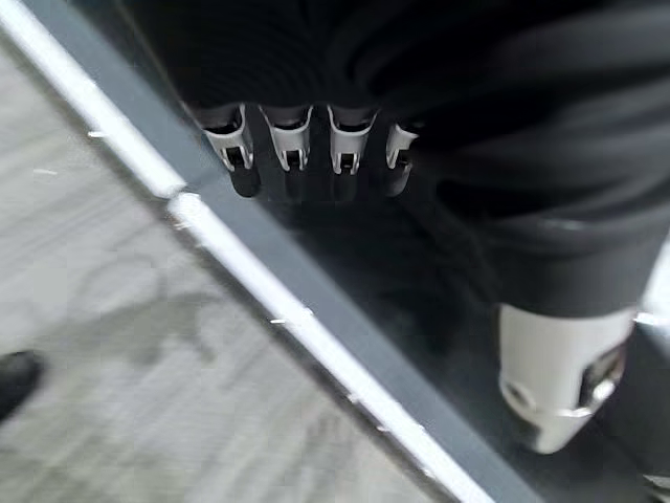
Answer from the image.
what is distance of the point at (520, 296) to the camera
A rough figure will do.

That's 6 cm.

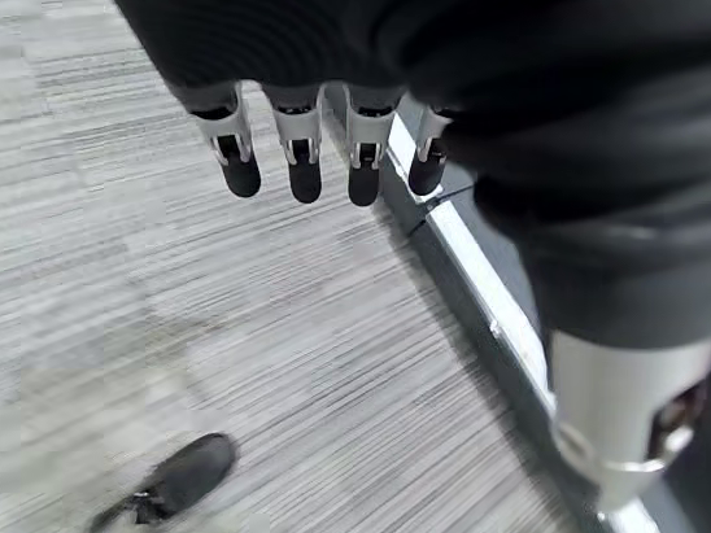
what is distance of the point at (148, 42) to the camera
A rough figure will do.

That's 8 cm.

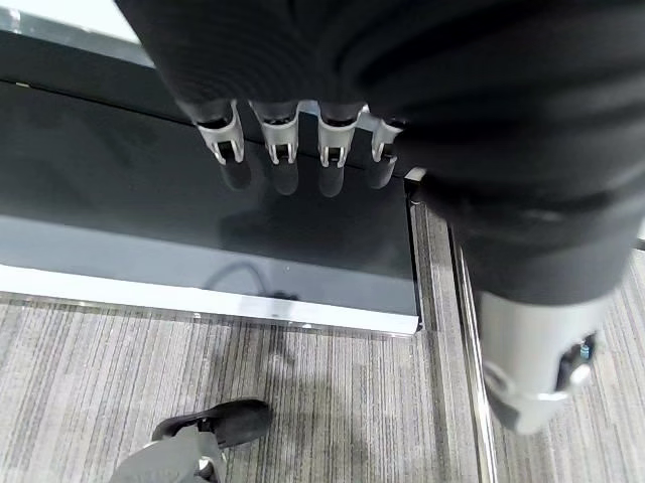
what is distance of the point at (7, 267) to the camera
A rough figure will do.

That's 40 cm.

